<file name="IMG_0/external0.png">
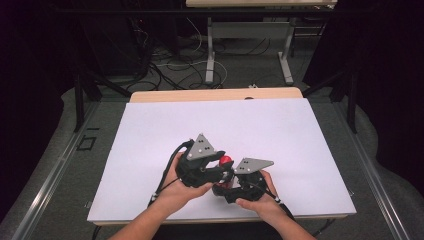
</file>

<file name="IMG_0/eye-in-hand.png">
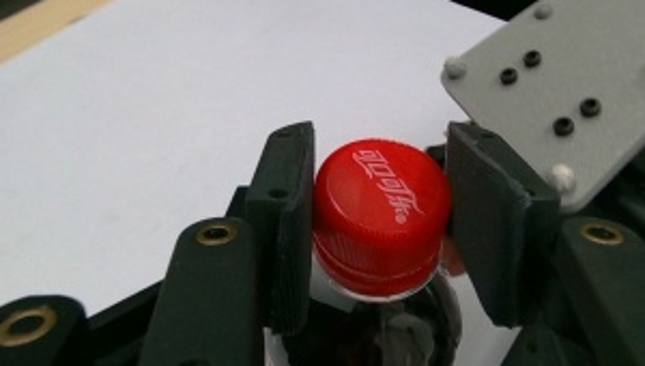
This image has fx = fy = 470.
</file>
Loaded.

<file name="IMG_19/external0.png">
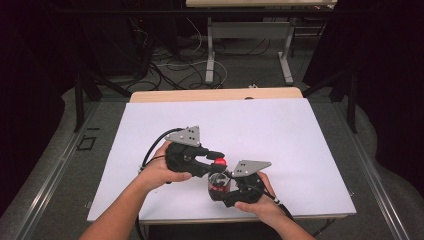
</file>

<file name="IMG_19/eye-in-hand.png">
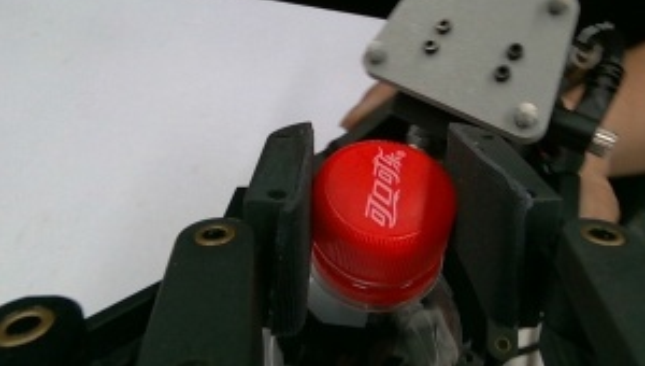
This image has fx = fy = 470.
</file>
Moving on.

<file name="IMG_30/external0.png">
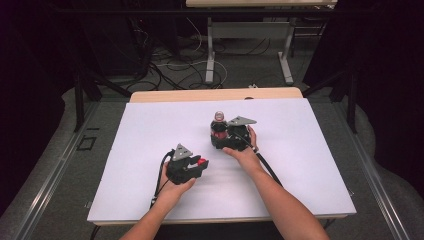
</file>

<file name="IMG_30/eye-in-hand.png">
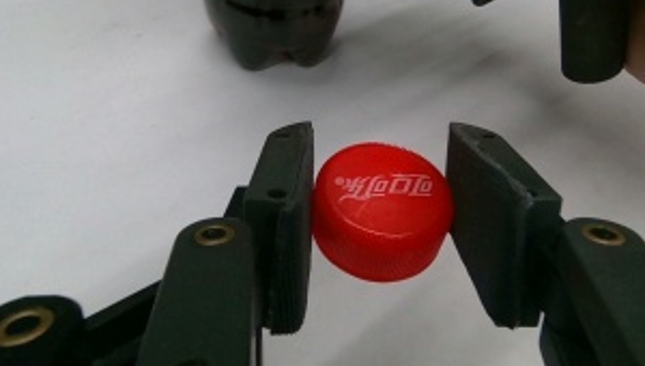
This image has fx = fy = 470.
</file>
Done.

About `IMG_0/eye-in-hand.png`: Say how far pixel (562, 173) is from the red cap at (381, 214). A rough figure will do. 4 centimeters
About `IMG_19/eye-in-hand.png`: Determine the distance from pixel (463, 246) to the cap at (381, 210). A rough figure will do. 2 centimeters
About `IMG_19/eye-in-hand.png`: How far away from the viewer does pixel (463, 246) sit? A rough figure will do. 10 centimeters
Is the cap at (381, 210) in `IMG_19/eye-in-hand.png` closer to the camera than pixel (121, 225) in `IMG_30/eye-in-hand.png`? Yep
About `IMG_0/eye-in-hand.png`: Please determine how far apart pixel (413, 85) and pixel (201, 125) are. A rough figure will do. 19 centimeters
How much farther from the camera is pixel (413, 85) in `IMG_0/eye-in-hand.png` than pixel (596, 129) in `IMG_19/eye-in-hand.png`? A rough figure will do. 29 centimeters
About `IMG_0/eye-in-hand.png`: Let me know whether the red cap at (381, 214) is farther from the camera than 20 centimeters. Nope
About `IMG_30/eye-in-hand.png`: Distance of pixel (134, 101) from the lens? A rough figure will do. 20 centimeters
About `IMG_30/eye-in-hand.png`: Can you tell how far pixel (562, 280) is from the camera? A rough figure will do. 7 centimeters
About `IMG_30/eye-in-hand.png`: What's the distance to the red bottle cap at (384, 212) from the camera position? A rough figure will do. 9 centimeters
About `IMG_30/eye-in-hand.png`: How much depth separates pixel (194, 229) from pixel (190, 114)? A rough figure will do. 12 centimeters
